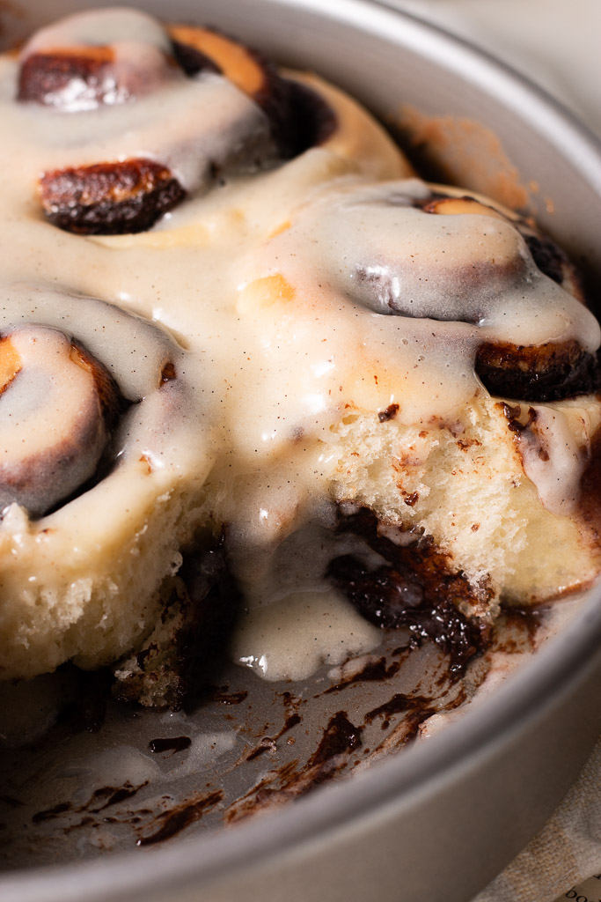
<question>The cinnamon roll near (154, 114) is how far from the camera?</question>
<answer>approx. 13.5 inches</answer>
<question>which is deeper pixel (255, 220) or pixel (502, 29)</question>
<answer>pixel (502, 29)</answer>
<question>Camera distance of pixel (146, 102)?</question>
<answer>approx. 13.7 inches</answer>
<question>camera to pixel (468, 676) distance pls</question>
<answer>approx. 12.1 inches</answer>
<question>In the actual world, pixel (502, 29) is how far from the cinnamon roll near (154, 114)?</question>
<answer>approx. 6.4 inches</answer>
